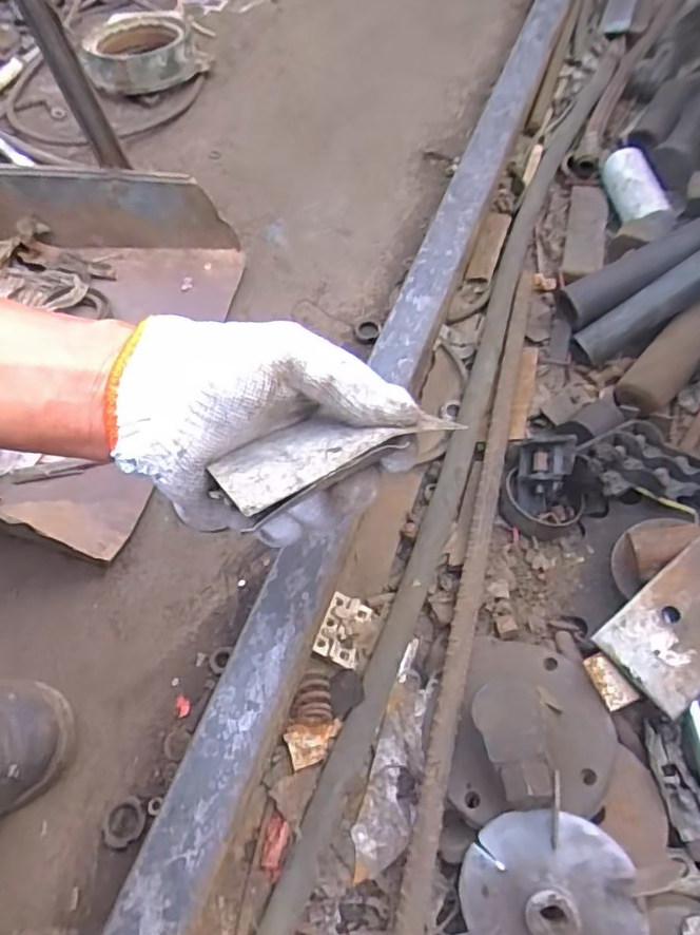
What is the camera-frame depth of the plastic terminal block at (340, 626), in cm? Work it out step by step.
Edge pixels: (360, 599), (333, 664)
Actual span across the view: about 4.7 cm
Span in the image = sqrt((360 - 333)^2 + (664 - 599)^2) = 70 px
Focal length: about 620 px
Distance from the camera = focal length * actual span / span in the image = 620 * 4.7 / 70 = 41.6 cm
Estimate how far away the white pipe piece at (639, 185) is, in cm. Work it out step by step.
Edge pixels: (613, 151), (647, 216)
Actual span across the view: about 7.4 cm
Span in the image = sqrt((647 - 613)^2 + (216 - 151)^2) = 73 px
Distance from the camera = focal length * actual span / span in the image = 620 * 7.4 / 73 = 62.8 cm
